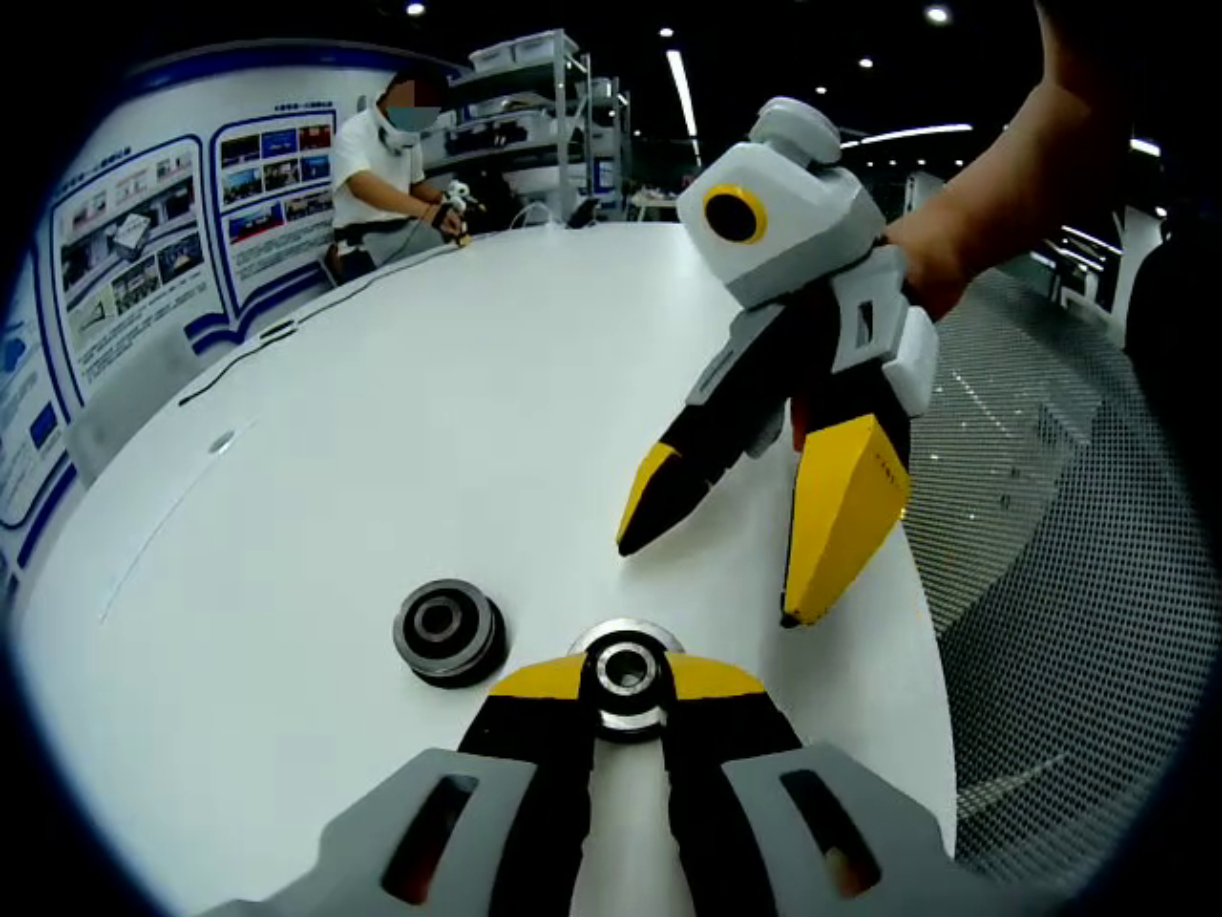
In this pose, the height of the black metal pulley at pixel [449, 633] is 0.021 metres.
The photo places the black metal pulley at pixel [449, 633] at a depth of 0.126 metres.
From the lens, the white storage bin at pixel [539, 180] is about 2.075 metres away.
